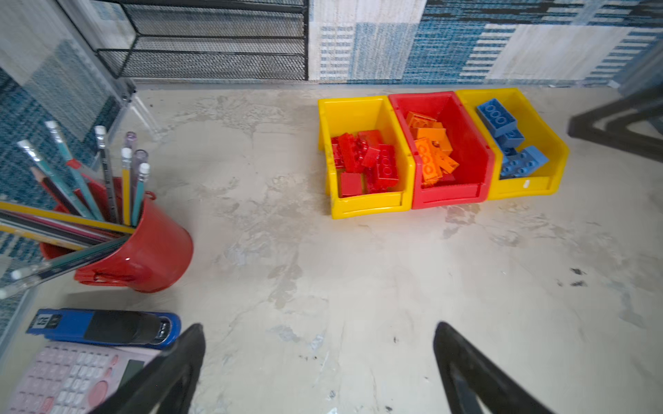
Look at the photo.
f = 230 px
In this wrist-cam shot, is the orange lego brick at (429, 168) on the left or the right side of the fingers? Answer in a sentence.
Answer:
The orange lego brick at (429, 168) lies to the gripper's right.
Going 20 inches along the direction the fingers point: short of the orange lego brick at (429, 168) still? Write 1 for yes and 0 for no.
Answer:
0
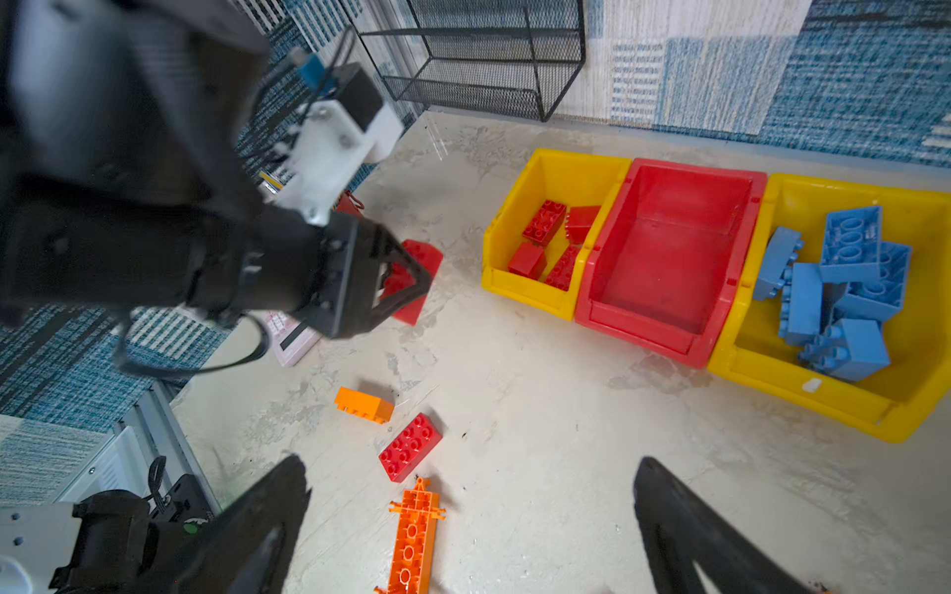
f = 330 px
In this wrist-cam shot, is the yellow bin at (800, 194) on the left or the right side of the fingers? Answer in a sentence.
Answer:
The yellow bin at (800, 194) lies to the gripper's right.
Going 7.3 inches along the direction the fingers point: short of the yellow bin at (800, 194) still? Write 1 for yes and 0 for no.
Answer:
1
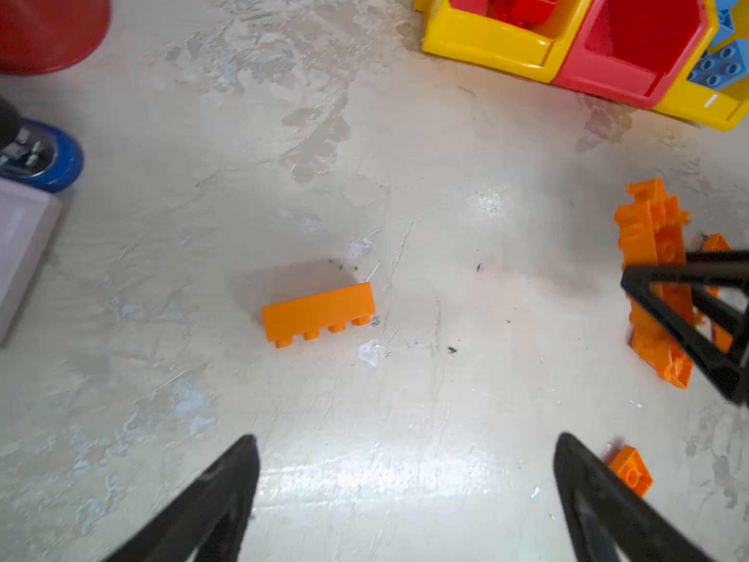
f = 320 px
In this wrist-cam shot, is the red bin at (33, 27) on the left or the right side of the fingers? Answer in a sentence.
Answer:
The red bin at (33, 27) lies to the gripper's left.
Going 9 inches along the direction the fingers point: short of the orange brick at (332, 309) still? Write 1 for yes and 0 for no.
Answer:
0
